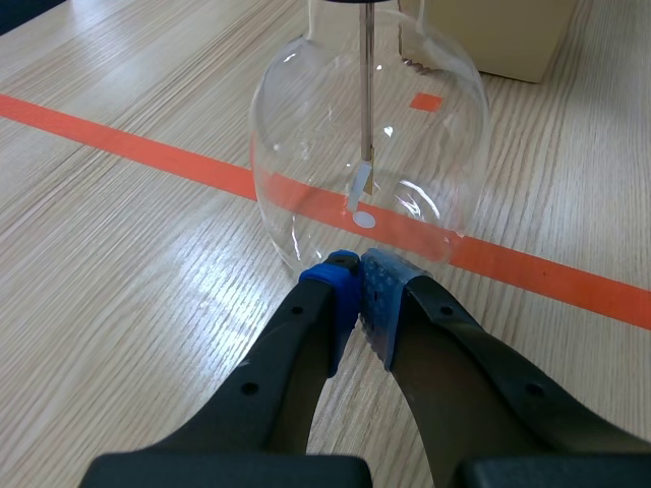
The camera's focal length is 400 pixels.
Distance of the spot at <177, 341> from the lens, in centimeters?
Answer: 17.3 centimeters
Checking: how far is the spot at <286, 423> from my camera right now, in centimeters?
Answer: 7.6 centimeters
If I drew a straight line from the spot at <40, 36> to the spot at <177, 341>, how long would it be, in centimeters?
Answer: 35.8 centimeters
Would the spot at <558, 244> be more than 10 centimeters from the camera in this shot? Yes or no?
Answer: yes
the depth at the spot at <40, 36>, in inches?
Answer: 14.1 inches
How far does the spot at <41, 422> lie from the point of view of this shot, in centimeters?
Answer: 15.7 centimeters
